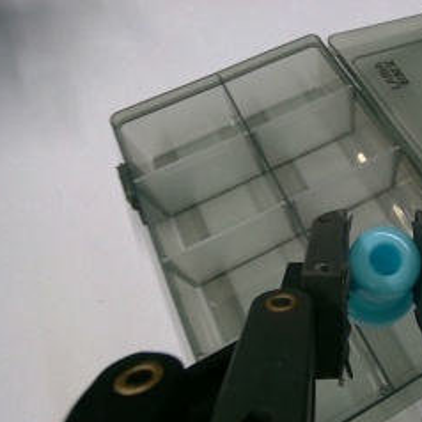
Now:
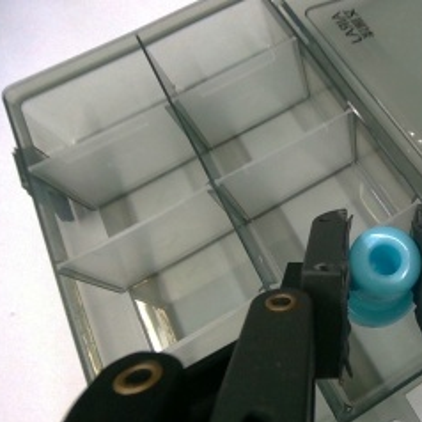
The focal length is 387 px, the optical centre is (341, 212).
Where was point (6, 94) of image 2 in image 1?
[113, 118]
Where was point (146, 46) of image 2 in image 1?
[225, 83]
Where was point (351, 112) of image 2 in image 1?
[399, 148]
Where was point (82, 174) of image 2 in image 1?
[170, 186]
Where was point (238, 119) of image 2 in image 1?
[294, 147]
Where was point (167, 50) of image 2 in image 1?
[240, 86]
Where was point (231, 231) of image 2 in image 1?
[288, 240]
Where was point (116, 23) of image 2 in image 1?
[184, 58]
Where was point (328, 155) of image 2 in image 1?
[374, 181]
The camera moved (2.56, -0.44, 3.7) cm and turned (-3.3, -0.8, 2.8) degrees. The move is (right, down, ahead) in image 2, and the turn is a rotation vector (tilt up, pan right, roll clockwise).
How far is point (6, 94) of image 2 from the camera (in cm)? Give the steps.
Same point in image 1: (113, 118)
Lens distortion: small
With the camera's turn undone = (113, 118) rotated by (3.3, 0.8, -2.8) degrees = (112, 106)
Parallax in x = 112 - 6 = 106 px
Pixels from centre = 112 - 341 = -229 px
Depth = (focal length × move right - pixels from centre × move ahead) / parallax = (387 × 2.56 - (-229) × 3.7) / 106 = (990.72 - (-847.3)) / 106 = 1838.02 / 106 = 17.3 cm
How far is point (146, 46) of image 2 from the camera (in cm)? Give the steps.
Same point in image 1: (225, 83)
Lens distortion: small
With the camera's turn undone = (225, 83) rotated by (3.3, 0.8, -2.8) degrees = (222, 64)
Parallax in x = 222 - 146 = 76 px
Pixels from centre = 222 - 341 = -119 px
Depth = (focal length × move right - pixels from centre × move ahead) / parallax = (387 × 2.56 - (-119) × 3.7) / 76 = (990.72 - (-440.3)) / 76 = 1431.02 / 76 = 18.8 cm
